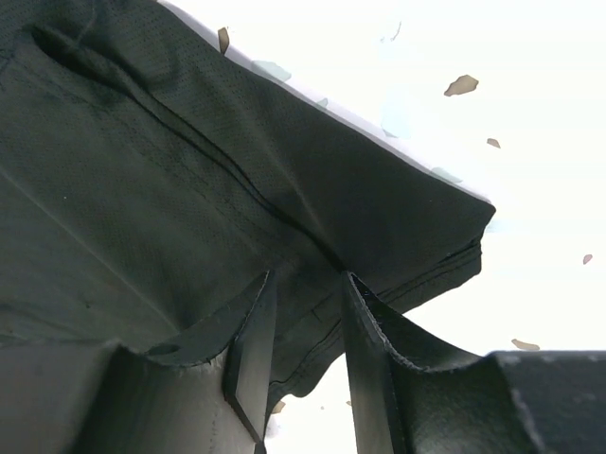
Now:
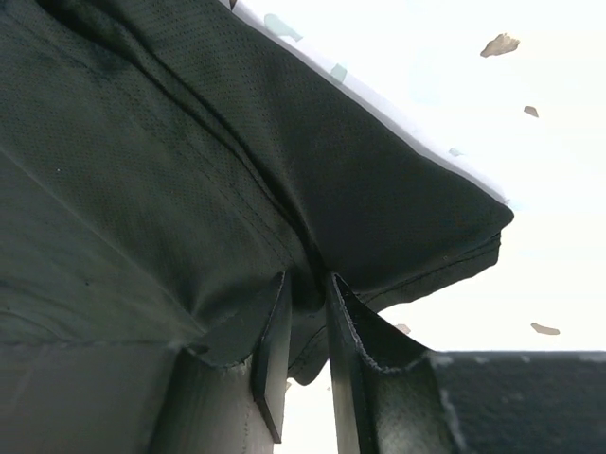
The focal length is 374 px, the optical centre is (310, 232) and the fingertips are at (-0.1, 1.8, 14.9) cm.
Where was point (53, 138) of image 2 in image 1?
[60, 168]
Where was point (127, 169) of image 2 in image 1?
[128, 196]
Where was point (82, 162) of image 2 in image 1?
[86, 190]
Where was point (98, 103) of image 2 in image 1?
[99, 134]
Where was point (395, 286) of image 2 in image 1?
[387, 299]
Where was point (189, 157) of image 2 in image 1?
[185, 178]
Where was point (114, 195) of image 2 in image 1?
[116, 219]
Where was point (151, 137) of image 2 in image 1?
[149, 162]
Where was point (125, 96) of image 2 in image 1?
[123, 126]
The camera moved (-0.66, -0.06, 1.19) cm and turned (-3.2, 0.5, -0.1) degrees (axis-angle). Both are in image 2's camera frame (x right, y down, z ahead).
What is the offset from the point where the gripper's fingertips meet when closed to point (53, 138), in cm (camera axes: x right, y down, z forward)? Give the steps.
Same point in image 1: (60, 168)
Lens distortion: small
Corrected for the turn = (60, 168) rotated by (3.2, -0.5, 0.1) degrees = (53, 145)
Shift in y = 145 - 138 = 7 px, too small to triangulate
Depth ~ 14.8 cm
Right of the camera ~ -10.3 cm
Down from the camera ~ -3.8 cm
From the fingertips = (right, down, depth) - fingertips = (-10.3, -3.8, 14.8) - (-0.1, 1.8, 14.9) = (-10.2, -5.6, -0.1) cm
Between the fingers? no
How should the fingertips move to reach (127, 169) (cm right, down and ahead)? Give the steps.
Same point in image 1: (128, 196)
Lens distortion: small
Corrected for the turn = (128, 196) rotated by (3.2, -0.5, 0.1) degrees = (123, 174)
Shift in y = 174 - 169 = 5 px, too small to triangulate
Depth ~ 15.5 cm
Right of the camera = (x - centre x) * depth / focal length = (127 - 310) * 15.5 / 374 = -7.6 cm
Down from the camera = (y - centre y) * depth / focal length = (169 - 232) * 15.5 / 374 = -2.6 cm
From the fingertips = (right, down, depth) - fingertips = (-7.6, -2.6, 15.5) - (-0.1, 1.8, 14.9) = (-7.5, -4.4, 0.6) cm
Between the fingers? no
